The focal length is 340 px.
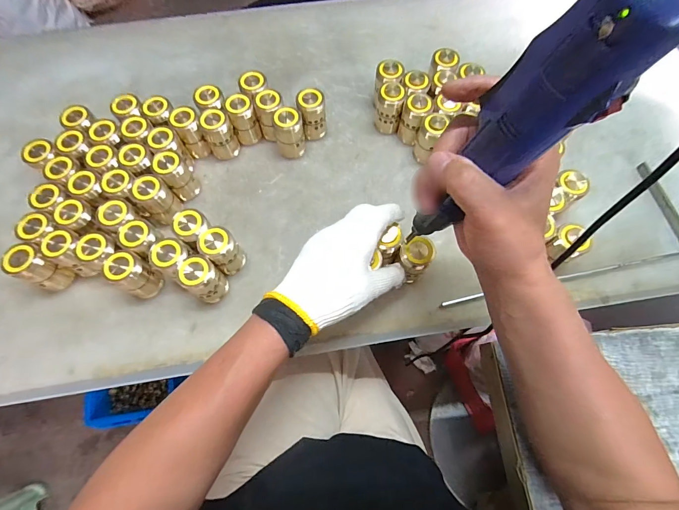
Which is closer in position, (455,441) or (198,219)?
(198,219)

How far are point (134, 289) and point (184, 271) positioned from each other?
8.1 cm

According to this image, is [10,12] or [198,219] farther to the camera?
[10,12]

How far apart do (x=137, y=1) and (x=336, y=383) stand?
2188 millimetres

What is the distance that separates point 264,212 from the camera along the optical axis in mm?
457

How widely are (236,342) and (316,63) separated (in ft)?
1.53

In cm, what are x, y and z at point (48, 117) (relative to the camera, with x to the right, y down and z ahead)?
(-43.7, -20.6, 50.9)

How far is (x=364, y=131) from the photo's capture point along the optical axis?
51.4cm

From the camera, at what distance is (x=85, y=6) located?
1.60 metres

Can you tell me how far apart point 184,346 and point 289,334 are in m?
0.18

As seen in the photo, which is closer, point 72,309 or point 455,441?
point 72,309

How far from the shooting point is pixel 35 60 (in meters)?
0.55

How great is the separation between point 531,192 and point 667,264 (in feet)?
1.19

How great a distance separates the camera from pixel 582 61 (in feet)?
0.48

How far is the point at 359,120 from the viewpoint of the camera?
51.9 centimetres

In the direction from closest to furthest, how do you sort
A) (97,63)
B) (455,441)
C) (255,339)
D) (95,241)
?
(255,339)
(95,241)
(97,63)
(455,441)

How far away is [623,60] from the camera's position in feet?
0.46

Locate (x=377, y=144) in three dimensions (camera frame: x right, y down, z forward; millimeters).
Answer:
(57, -165, 507)

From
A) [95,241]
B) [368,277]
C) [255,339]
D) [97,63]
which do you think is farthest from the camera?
[97,63]

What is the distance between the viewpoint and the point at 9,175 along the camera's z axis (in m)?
0.48

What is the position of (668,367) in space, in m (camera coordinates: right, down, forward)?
(0.380, 0.130, 0.391)

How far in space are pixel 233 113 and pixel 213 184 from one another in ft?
0.32

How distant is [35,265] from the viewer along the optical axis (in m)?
0.38
